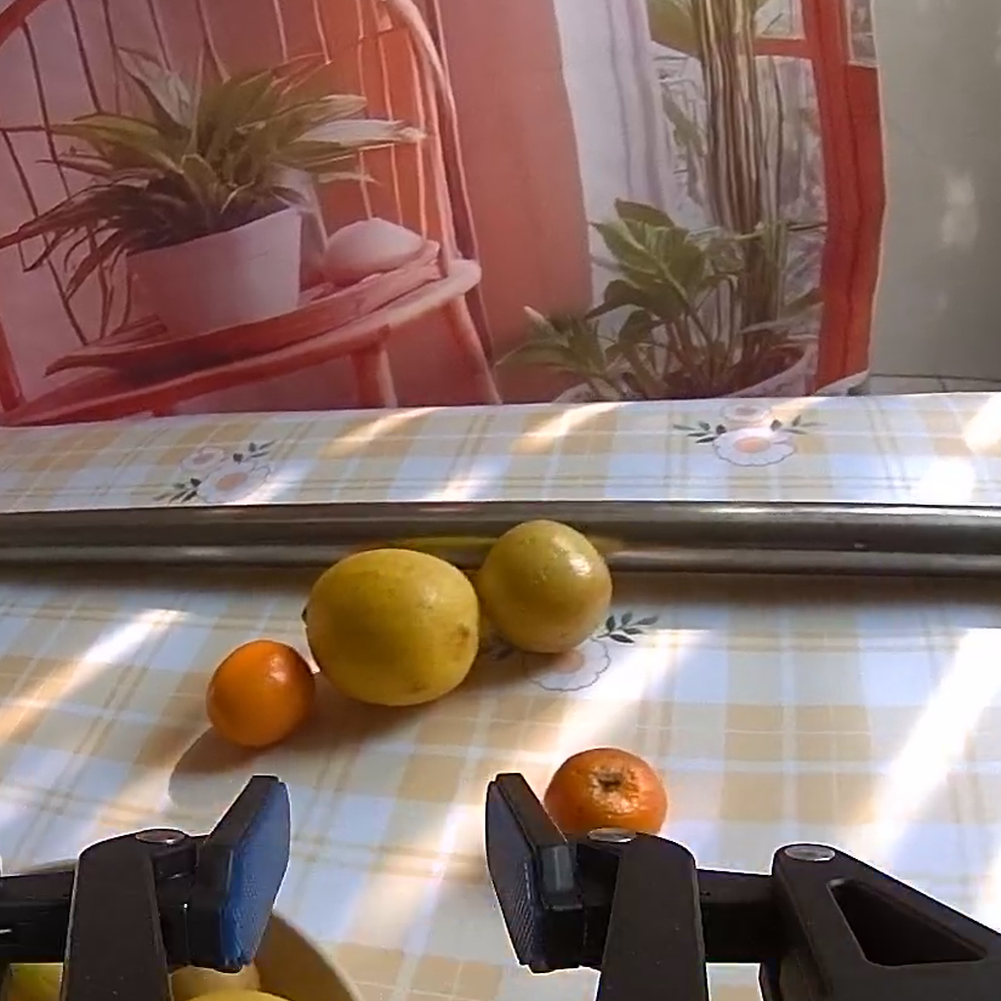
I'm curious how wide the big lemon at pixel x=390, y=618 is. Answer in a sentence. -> It measures about 2.4 in.
